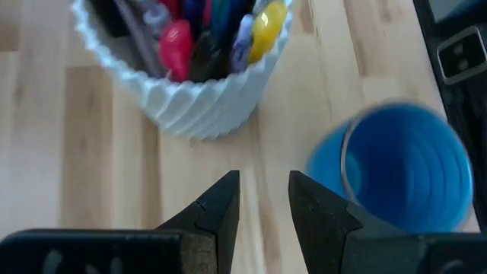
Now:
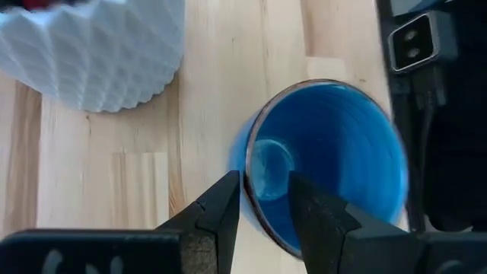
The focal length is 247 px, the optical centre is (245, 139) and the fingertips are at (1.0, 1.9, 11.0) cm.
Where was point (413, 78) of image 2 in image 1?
[467, 86]
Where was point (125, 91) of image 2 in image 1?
[222, 121]
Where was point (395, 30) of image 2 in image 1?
[440, 45]
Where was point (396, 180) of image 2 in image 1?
[463, 185]
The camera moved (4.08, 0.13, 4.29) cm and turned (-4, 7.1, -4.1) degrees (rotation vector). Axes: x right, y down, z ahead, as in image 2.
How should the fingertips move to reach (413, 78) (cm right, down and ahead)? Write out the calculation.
Match in image 1: (467, 86)
Lens distortion: small
Without the rotation = (467, 86) rotated by (4, -7.1, 4.1) degrees = (423, 87)
Disparity in x = 423 − 413 = 10 px
Pixels from centre = 423 − 245 = 178 px
Depth = (focal length × move right − pixels from centre × move ahead) / disparity = (247 × 4.08 − 178 × 4.29) / 10 = (1007.76 − 763.62) / 10 = 244.14 / 10 = 24.4 cm
Right of the camera ≈ 16.9 cm
Down from the camera ≈ -6.1 cm
From the fingertips = (right, down, depth) − fingertips = (16.9, -6.1, 24.4) − (1.0, 1.9, 11.0) = (15.9, -8.0, 13.4) cm
Between the fingers? no
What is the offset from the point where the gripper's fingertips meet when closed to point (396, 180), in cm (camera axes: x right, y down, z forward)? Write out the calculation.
Match in image 1: (463, 185)
Lens distortion: too large to triangulate
Depth ≈ 12.6 cm
Right of the camera = (x − centre x) × depth / focal length = (396 − 245) × 12.6 / 247 = 7.7 cm
Down from the camera = (y − centre y) × depth / focal length = (180 − 139) × 12.6 / 247 = 2.1 cm
From the fingertips = (right, down, depth) − fingertips = (7.7, 2.1, 12.6) − (1.0, 1.9, 11.0) = (6.7, 0.2, 1.6) cm
Between the fingers? no
